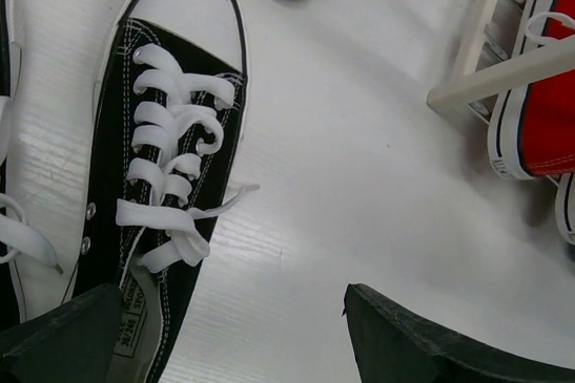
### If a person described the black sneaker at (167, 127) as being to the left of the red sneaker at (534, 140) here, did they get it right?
yes

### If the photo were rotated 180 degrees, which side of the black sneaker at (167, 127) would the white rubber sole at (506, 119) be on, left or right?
left

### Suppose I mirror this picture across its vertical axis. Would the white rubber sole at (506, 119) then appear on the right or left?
left

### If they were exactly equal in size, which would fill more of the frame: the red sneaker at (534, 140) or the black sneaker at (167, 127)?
the black sneaker

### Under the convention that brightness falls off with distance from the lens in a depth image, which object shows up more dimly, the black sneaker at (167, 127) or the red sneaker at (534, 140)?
the red sneaker

